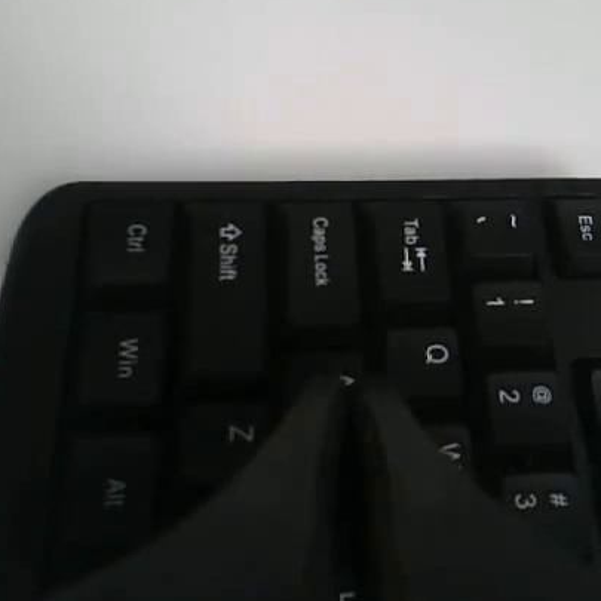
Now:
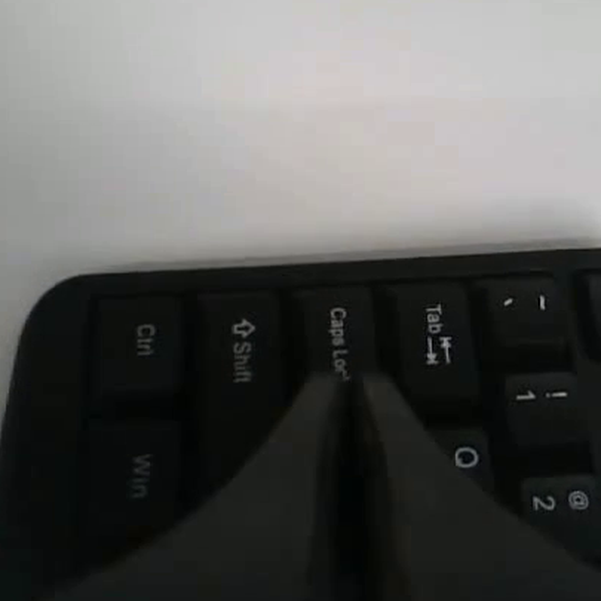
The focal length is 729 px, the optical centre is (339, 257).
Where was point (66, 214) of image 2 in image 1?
[62, 135]
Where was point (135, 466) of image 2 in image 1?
[122, 350]
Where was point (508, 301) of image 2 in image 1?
[480, 219]
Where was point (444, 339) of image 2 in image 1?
[420, 249]
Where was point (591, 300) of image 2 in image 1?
[559, 219]
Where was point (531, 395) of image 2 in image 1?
[500, 301]
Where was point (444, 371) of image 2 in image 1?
[419, 279]
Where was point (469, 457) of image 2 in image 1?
[440, 354]
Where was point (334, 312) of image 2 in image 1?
[317, 221]
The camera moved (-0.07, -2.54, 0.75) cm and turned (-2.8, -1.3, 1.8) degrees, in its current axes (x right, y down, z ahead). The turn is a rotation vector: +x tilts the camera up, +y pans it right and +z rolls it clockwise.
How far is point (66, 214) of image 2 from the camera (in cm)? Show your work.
Same point in image 1: (62, 135)
Lens distortion: small
With the camera's turn undone = (62, 135) rotated by (2.8, 1.3, -1.8) degrees = (74, 108)
Shift in y = 108 − 214 = -106 px
Pixels from centre = 108 − 257 = -149 px
Depth = (focal length × move down − pixels from centre × move ahead) ÷ shift = (729 × (-2.54) − (-149) × 0.75) ÷ (-106) = (-1851.66 − (-111.75)) ÷ (-106) = -1739.91 ÷ (-106) = 16.4 cm
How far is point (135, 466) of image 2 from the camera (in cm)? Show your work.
Same point in image 1: (122, 350)
Lens distortion: small
With the camera's turn undone = (122, 350) rotated by (2.8, 1.3, -1.8) degrees = (143, 320)
Shift in y = 320 − 466 = -146 px
Pixels from centre = 320 − 257 = 63 px
Depth = (focal length × move down − pixels from centre × move ahead) ÷ shift = (729 × (-2.54) − 63 × 0.75) ÷ (-146) = (-1851.66 − 47.25) ÷ (-146) = -1898.91 ÷ (-146) = 13.0 cm
